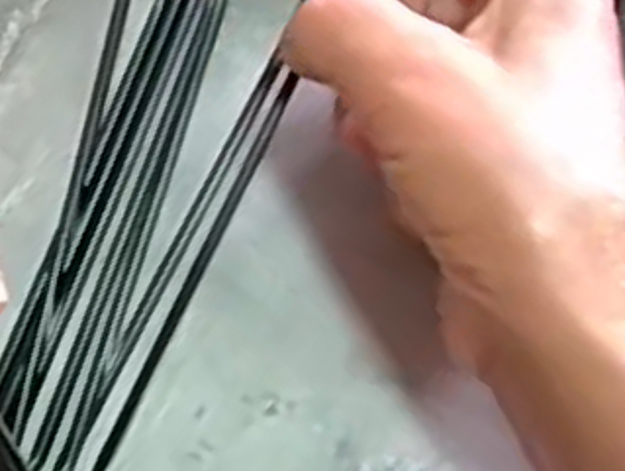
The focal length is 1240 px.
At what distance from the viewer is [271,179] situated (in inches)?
13.99

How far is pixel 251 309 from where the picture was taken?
338 millimetres

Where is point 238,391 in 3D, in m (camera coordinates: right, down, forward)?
(-0.019, 0.041, 0.331)

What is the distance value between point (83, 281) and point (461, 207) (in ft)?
0.403

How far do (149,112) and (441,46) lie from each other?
110mm

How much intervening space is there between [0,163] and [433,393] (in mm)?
136

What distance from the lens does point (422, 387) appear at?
332 millimetres

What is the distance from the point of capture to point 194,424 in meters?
0.328

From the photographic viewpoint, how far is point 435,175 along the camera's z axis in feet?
0.832

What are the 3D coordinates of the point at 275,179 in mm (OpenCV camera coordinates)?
(-11, -16, 356)

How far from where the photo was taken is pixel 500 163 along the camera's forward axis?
0.815 feet

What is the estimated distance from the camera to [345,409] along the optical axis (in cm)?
32.8

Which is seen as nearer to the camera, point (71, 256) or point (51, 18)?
point (71, 256)

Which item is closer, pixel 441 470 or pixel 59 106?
pixel 441 470

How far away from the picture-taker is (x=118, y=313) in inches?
13.12

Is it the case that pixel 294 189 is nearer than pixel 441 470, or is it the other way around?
pixel 441 470

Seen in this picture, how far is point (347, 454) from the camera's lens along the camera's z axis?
325 mm

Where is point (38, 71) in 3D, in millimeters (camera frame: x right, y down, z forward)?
(-80, -48, 365)

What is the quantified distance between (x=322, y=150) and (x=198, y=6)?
5.3 cm

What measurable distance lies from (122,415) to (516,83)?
0.457 feet
